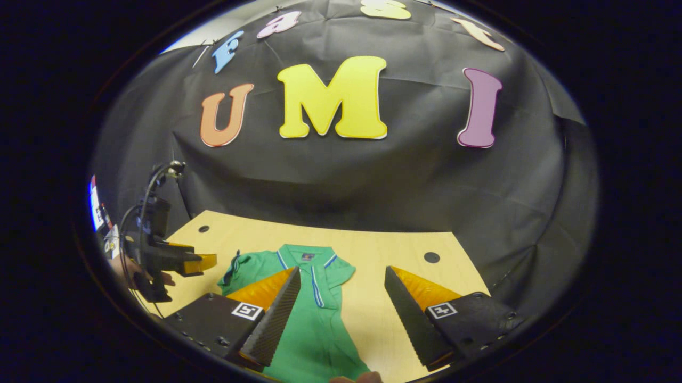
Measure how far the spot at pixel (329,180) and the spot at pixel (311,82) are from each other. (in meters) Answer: Around 0.373 meters.
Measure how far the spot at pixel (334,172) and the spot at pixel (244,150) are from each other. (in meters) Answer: Around 0.356 meters.
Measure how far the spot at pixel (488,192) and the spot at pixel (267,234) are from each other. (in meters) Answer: Around 0.786 meters.
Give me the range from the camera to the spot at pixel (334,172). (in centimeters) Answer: Around 52.4 centimeters.
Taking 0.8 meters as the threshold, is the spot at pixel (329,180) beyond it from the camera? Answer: No.
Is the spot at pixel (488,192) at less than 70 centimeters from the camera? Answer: Yes.
